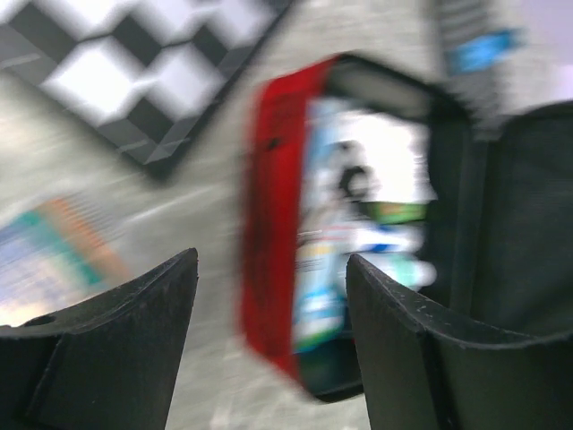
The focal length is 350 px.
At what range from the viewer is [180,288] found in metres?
0.12

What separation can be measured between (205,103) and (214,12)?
0.06 metres

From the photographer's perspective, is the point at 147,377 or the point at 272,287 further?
the point at 272,287

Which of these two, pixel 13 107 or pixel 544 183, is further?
pixel 544 183

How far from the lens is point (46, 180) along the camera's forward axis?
21.6 cm

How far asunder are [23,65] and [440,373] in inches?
9.42

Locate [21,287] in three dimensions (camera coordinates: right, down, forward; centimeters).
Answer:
(-15.8, 4.2, 20.7)

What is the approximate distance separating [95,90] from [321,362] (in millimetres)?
273

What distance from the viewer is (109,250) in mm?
237

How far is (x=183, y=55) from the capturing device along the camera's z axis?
0.24 m

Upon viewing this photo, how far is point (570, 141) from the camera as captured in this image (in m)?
0.30

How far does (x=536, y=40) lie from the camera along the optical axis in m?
0.59

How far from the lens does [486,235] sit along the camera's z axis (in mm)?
357

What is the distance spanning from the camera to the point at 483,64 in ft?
1.49

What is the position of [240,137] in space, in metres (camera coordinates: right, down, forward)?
(-0.037, -0.066, 0.290)

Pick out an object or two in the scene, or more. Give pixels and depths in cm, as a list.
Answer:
- medicine kit (277, 223): 25.0 cm
- striped packet (49, 256): 21.7 cm

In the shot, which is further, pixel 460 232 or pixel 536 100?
pixel 536 100

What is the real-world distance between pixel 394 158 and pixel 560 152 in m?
0.14
